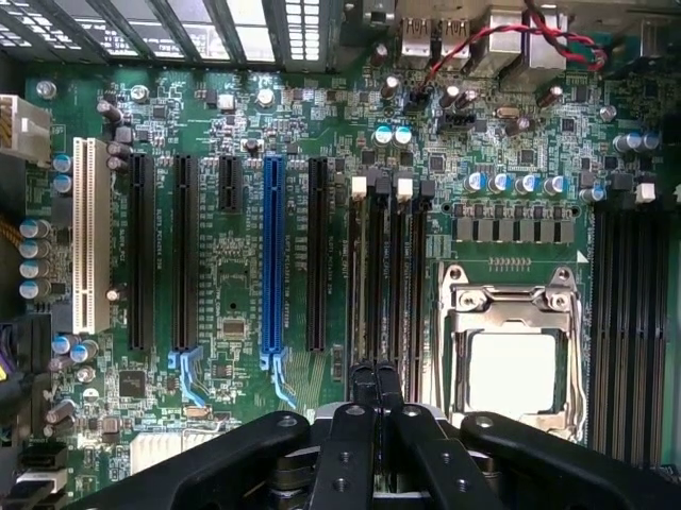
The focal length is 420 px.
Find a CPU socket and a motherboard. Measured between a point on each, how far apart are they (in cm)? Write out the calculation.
CPU socket: pixel (512, 363), depth ~ 20.2 cm
Motherboard: pixel (245, 234), depth ~ 20.0 cm
Offset across the image ~ 14.3 cm
Depth offset = 20.2 - 20.0 = 0.2 cm
Distance = sqrt(offset across the image**2 + depth offset**2) = sqrt(14.3**2 + 0.2**2) = 14.3 cm
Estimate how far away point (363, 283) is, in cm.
20.2
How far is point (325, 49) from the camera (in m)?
0.177
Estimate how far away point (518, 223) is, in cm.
20.3
